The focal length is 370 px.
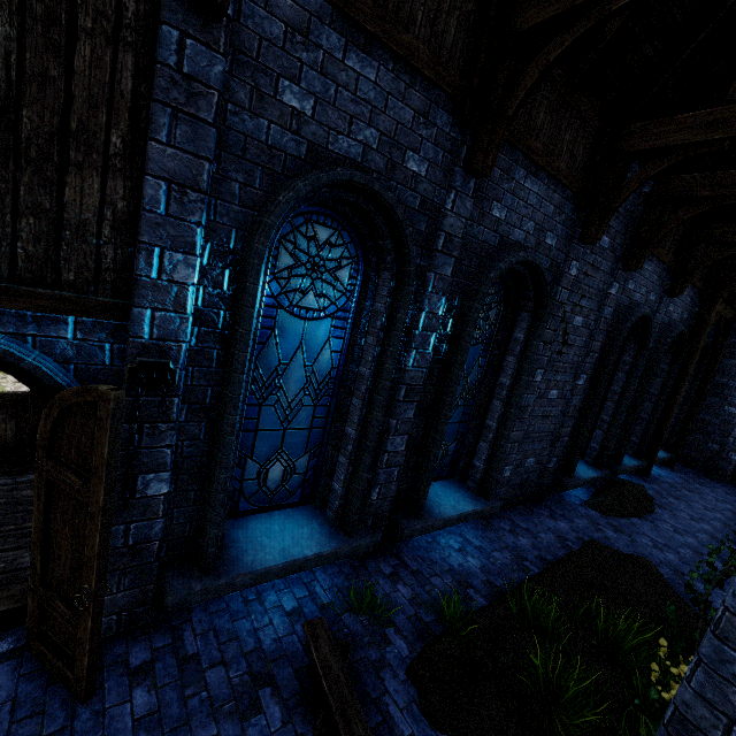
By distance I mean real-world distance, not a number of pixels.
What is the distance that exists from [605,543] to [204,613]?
7.32 meters

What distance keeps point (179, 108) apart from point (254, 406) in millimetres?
2773

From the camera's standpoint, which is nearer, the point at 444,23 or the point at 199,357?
the point at 199,357

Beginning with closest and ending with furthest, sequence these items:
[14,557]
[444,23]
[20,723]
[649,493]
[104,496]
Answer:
[104,496] → [20,723] → [444,23] → [14,557] → [649,493]

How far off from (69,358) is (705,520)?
1358 cm

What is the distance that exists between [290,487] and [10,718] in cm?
285

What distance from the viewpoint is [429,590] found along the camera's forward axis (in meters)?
5.01

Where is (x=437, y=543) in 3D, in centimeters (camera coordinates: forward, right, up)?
(606, 115, -289)

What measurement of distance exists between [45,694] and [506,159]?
7149 millimetres

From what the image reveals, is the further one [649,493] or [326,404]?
[649,493]

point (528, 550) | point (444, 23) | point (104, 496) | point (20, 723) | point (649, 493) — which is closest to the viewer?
point (104, 496)

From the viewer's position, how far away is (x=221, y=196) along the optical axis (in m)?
3.04

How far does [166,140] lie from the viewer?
2.67 meters

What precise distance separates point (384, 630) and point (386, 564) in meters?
1.10

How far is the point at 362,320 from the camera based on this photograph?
4.56m

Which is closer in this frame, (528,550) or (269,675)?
(269,675)

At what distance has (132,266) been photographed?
114 inches

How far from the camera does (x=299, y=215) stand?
3852mm

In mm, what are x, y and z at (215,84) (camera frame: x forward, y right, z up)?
(2742, -1135, 2112)

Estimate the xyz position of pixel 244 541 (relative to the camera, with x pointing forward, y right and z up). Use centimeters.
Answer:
(420, -141, -197)

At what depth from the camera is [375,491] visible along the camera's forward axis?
5082 millimetres

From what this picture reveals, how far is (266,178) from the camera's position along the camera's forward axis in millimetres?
3191

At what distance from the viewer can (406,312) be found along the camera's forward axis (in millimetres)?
4180
